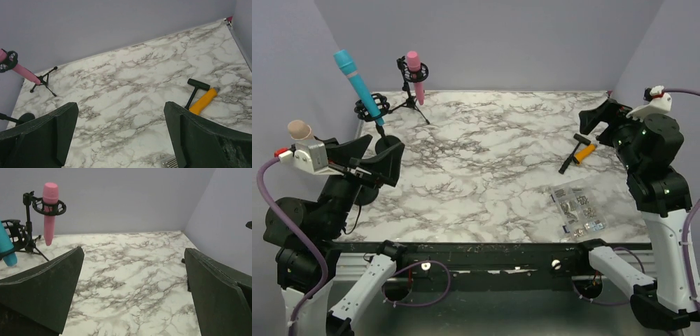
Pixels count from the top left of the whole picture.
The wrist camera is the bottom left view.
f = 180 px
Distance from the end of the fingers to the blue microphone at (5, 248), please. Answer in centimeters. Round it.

33

